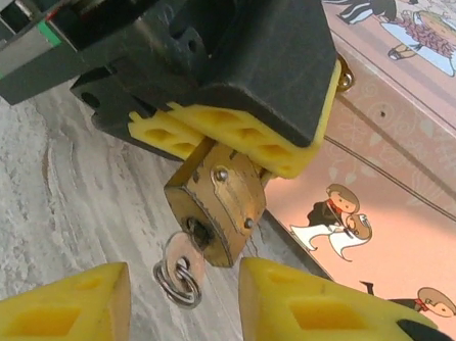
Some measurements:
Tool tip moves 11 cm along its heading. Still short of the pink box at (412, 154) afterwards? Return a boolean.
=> false
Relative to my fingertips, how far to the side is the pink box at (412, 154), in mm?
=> 80 mm right
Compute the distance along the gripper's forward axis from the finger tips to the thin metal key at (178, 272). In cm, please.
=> approx. 1.3 cm
